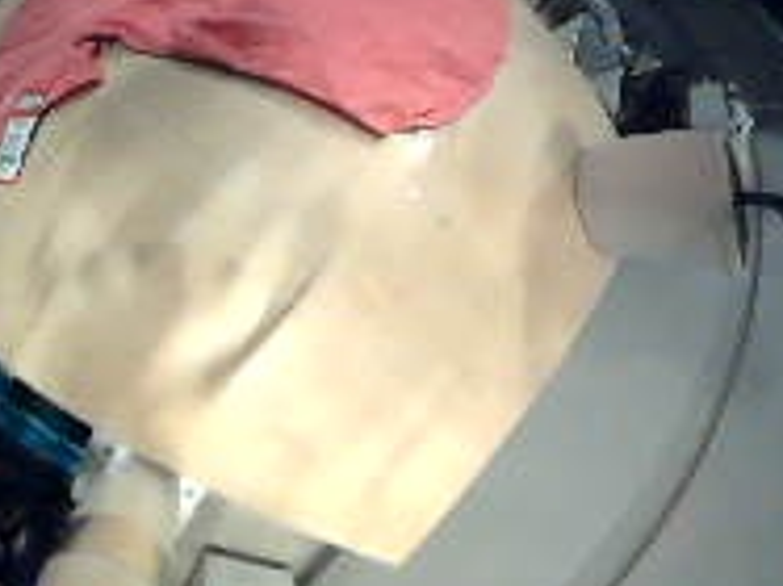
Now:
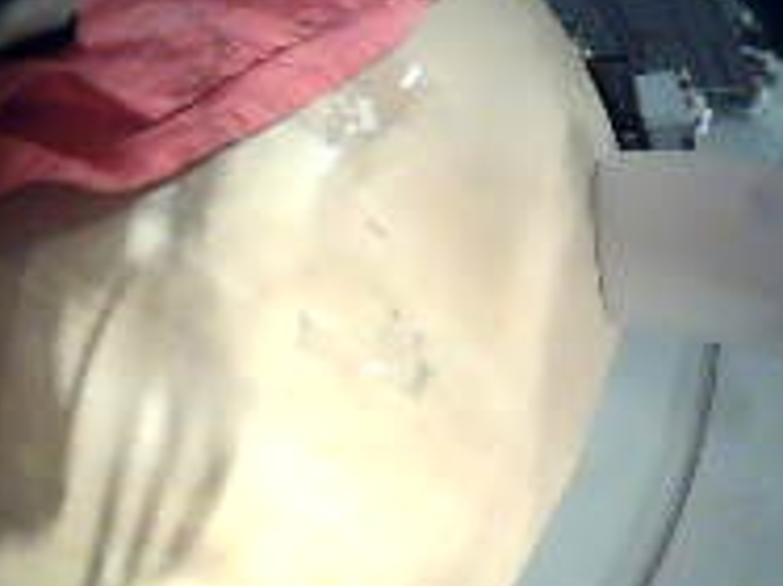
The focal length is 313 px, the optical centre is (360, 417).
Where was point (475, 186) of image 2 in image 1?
[474, 158]
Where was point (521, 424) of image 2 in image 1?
[506, 273]
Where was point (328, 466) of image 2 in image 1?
[407, 239]
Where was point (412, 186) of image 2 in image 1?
[444, 157]
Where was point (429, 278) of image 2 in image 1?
[449, 188]
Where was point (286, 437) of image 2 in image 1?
[395, 223]
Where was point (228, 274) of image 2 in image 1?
[385, 174]
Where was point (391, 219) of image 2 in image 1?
[435, 167]
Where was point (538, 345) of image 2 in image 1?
[516, 234]
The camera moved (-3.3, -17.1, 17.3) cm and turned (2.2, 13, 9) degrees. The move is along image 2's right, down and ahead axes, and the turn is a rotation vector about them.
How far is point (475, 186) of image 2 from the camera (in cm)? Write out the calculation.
Match in image 1: (474, 158)
Lens distortion: too large to triangulate
Estimated depth ≈ 10.7 cm
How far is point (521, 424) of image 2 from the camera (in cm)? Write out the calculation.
Match in image 1: (506, 273)
Lens distortion: too large to triangulate
Estimated depth ≈ 17.6 cm
